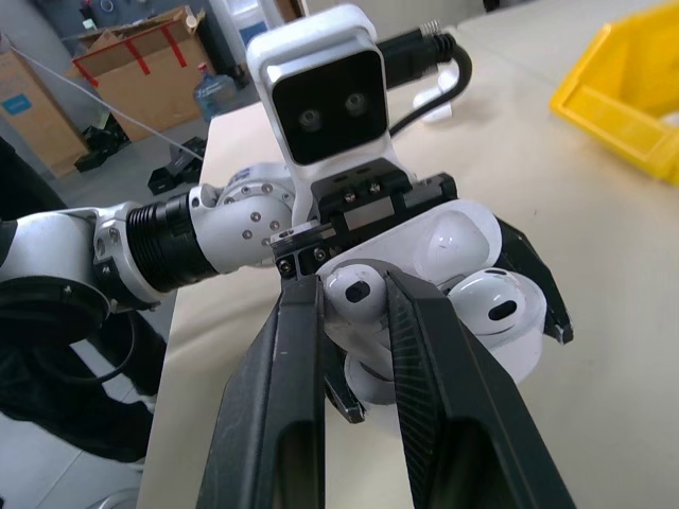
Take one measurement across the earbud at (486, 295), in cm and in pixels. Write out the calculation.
Real size ~ 1.7 cm
Edges: (473, 273), (507, 329)
Size in the image = sqrt((507 - 473)**2 + (329 - 273)**2) = 66 px
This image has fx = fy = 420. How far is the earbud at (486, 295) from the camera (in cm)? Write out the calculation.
Depth = focal length * real size / size in the image = 420 * 1.7 / 66 = 10.8 cm
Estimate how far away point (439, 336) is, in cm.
6.9
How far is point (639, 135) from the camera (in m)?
0.28
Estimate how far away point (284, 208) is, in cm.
23.6
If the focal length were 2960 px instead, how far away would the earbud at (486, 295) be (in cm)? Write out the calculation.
Depth = focal length * real size / size in the image = 2960 * 1.7 / 66 = 76.2 cm
